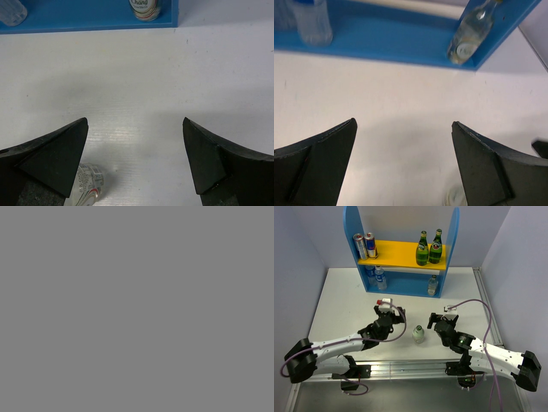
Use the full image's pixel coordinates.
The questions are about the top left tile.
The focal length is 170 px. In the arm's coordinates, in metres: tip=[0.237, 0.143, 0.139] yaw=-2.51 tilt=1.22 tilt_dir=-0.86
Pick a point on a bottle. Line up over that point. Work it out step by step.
Bottle: at (88, 189)
Where the gripper would land: (154, 140)
Gap right in the picture ~ -0.072 m
Gap up in the picture ~ -0.063 m
Picture right, in the arm's axes = (cos(yaw), sin(yaw)) = (cos(-2.51), sin(-2.51)) = (-0.807, -0.590)
Picture up, in the arm's axes = (-sin(yaw), cos(yaw)) = (0.590, -0.807)
Move = gap right * picture right + gap up * picture up = -0.072 * (-0.807, -0.590) + (-0.063) * (0.590, -0.807) = (0.021, 0.093) m
Target = tip + move = (0.237, 0.143) + (0.021, 0.093) = (0.258, 0.236) m
Distance to move = sqrt(0.021**2 + 0.093**2) = 0.095 m
Lined up to begin with (within 0.02 m)? 0.095 >= 0.02, so no
